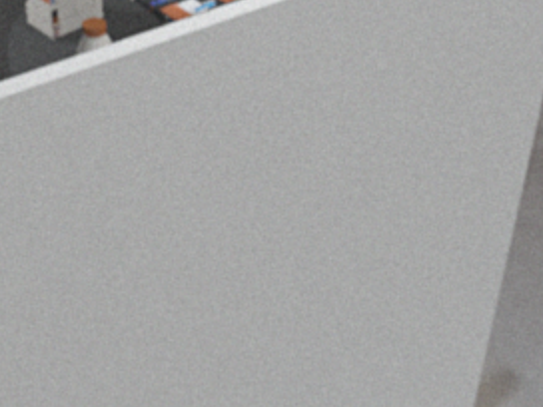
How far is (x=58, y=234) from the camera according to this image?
3.335ft

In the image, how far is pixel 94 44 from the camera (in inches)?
55.31

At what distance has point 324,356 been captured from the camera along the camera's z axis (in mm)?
1433

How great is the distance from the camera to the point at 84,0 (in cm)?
163.0

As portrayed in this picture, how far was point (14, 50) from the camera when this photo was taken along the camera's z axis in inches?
62.81
